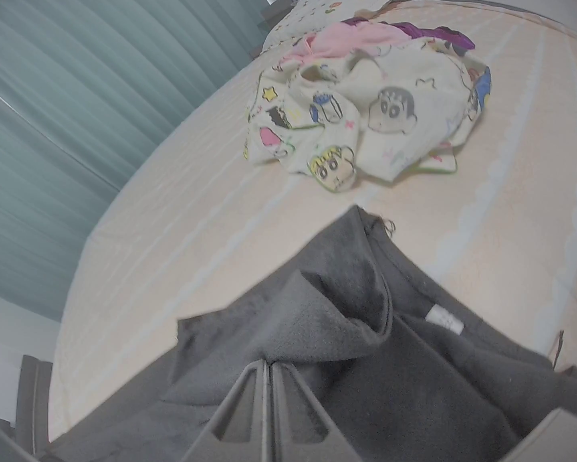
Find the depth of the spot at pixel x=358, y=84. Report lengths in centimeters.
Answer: about 15 centimeters
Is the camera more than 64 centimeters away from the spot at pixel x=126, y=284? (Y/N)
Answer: N
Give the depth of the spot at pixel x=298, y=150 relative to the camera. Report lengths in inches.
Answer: about 8 inches
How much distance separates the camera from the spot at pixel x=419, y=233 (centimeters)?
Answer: about 13 centimeters
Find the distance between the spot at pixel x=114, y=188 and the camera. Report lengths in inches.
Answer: about 46 inches
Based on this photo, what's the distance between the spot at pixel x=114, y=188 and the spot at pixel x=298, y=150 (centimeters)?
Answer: about 158 centimeters
